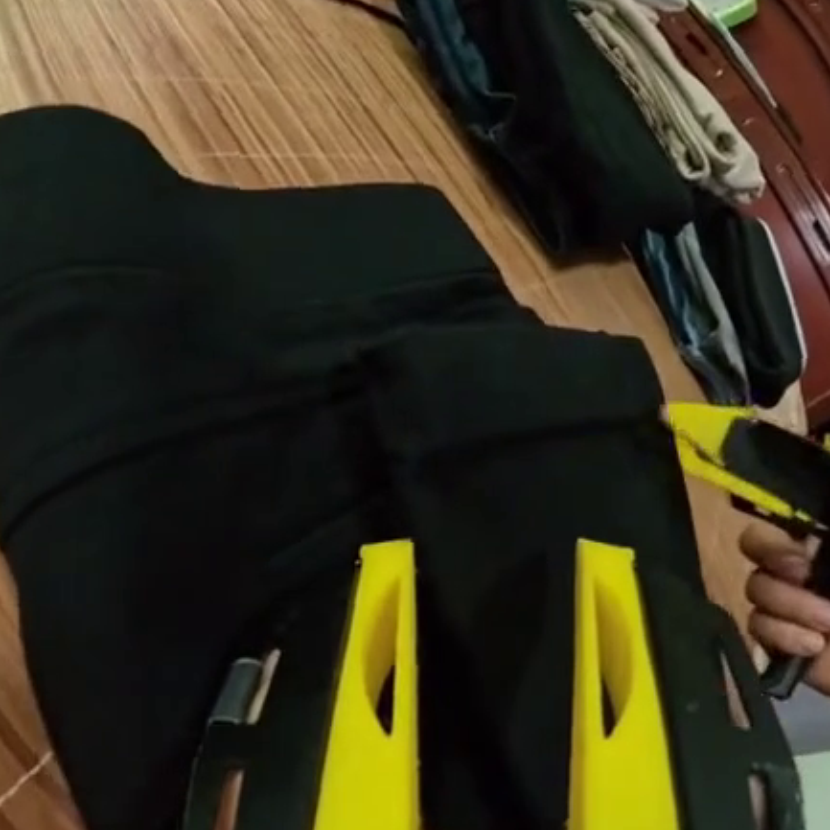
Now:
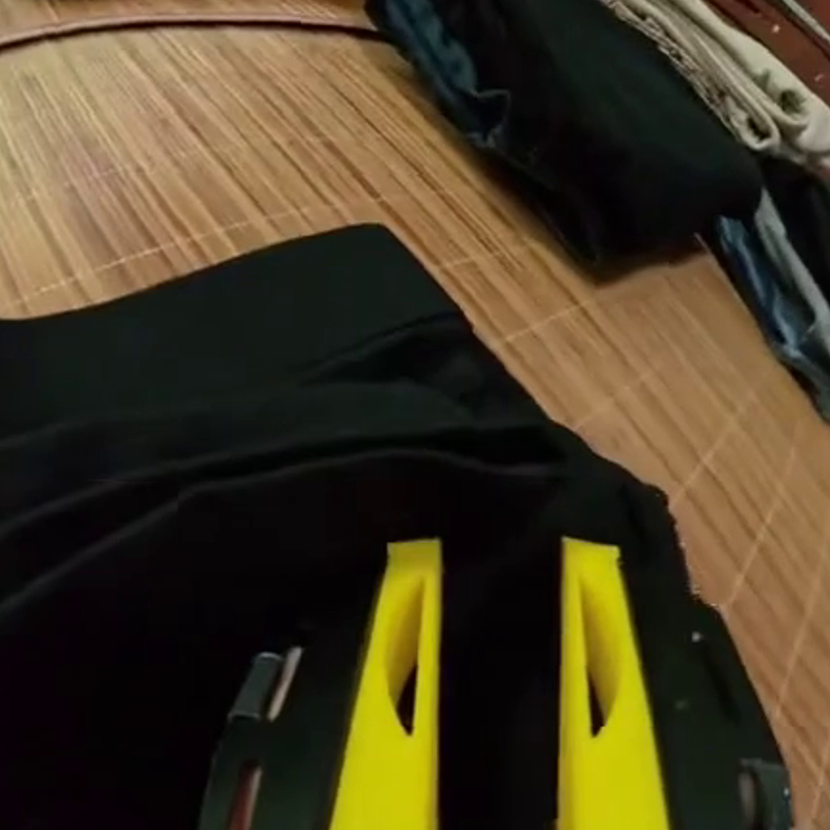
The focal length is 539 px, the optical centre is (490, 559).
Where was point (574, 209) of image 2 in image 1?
[549, 205]
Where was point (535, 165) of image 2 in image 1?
[525, 162]
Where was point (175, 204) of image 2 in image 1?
[257, 123]
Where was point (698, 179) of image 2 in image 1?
[648, 199]
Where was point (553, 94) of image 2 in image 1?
[555, 108]
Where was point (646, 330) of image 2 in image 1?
[589, 313]
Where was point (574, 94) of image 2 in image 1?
[572, 112]
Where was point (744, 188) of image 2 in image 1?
[678, 211]
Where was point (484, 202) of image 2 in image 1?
[476, 184]
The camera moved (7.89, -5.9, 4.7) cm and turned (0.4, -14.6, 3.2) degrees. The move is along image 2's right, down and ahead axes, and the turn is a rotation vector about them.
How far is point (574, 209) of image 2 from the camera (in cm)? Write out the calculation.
In image 1: (549, 205)
Lens distortion: too large to triangulate
Estimated depth ≈ 36.0 cm
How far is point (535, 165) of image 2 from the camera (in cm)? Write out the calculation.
In image 1: (525, 162)
Lens distortion: too large to triangulate
Estimated depth ≈ 33.9 cm
